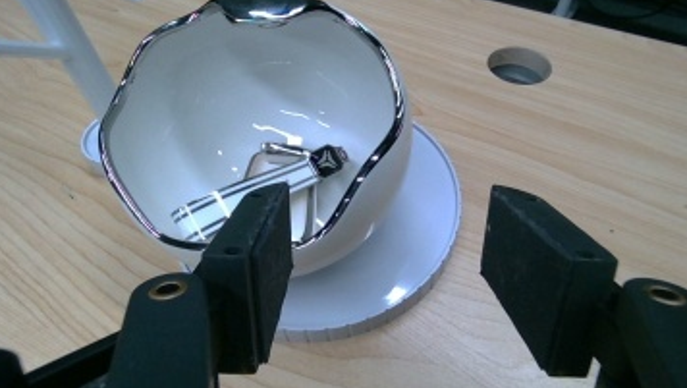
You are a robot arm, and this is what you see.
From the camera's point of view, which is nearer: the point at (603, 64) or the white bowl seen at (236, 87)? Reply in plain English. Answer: For the point at (603, 64) versus the white bowl seen at (236, 87), closer to the camera is the white bowl seen at (236, 87).
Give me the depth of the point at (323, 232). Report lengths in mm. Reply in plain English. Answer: The z-distance from the camera to the point at (323, 232) is 159 millimeters.
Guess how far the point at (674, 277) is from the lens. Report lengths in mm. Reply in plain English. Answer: The estimated depth of the point at (674, 277) from the camera is 216 millimeters.
